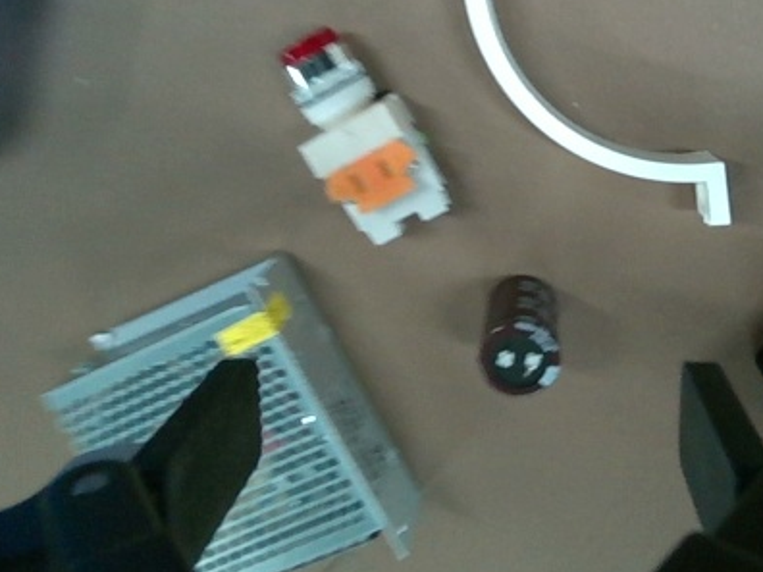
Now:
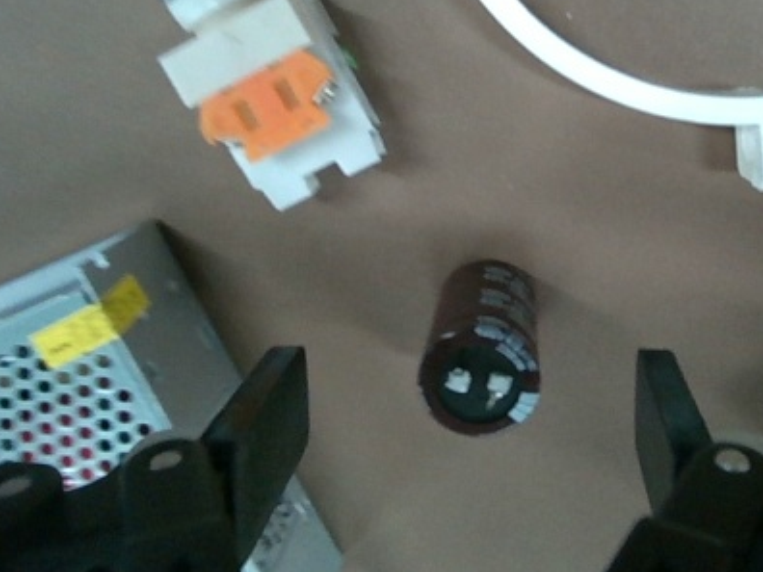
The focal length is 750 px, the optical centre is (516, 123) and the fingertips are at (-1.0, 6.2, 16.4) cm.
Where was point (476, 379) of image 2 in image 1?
[517, 358]
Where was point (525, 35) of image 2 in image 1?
[543, 124]
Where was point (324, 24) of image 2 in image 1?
[406, 115]
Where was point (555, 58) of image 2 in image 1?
[565, 140]
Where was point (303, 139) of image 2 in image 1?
[395, 198]
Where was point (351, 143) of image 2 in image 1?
[427, 199]
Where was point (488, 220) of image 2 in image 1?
[521, 246]
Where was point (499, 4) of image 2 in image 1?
[525, 102]
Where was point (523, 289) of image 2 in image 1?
[547, 296]
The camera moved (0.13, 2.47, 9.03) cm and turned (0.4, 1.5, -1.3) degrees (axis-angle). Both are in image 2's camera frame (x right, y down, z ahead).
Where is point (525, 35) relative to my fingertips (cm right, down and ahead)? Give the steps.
In image 1: (543, 124)
Lens distortion: small
Without the rotation = (543, 124) rotated by (-0.4, -1.5, 1.3) degrees = (523, 130)
Shift in y = 130 − 35 = 95 px
Pixels from centre = 130 − 123 = 7 px
Depth = (focal length × move down − pixels from centre × move ahead) / shift = (750 × 2.47 − 7 × 9.03) / 95 = (1852.5 − 63.21) / 95 = 1789.29 / 95 = 18.8 cm
Right of the camera = (x − centre x) × depth / focal length = (525 − 516) × 18.8 / 750 = 0.2 cm
Down from the camera = (y − centre y) × depth / focal length = (35 − 123) × 18.8 / 750 = -2.2 cm
Offset = (right, down, depth) − fingertips = (0.2, -2.2, 18.8) − (-1.0, 6.2, 16.4) = (1.2, -8.4, 2.4) cm
Between the fingers? no
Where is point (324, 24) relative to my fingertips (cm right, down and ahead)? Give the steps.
In image 1: (406, 115)
Lens distortion: small
Without the rotation = (406, 115) rotated by (-0.4, -1.5, 1.3) degrees = (386, 117)
Shift in y = 117 − 24 = 93 px
Pixels from centre = 117 − 123 = -6 px
Depth = (focal length × move down − pixels from centre × move ahead) / shift = (750 × 2.47 − (-6) × 9.03) / 93 = (1852.5 − (-54.18)) / 93 = 1906.68 / 93 = 20.5 cm
Right of the camera = (x − centre x) × depth / focal length = (324 − 516) × 20.5 / 750 = -5.2 cm
Down from the camera = (y − centre y) × depth / focal length = (24 − 123) × 20.5 / 750 = -2.7 cm
Offset = (right, down, depth) − fingertips = (-5.2, -2.7, 20.5) − (-1.0, 6.2, 16.4) = (-4.2, -8.9, 4.1) cm
Between the fingers? no
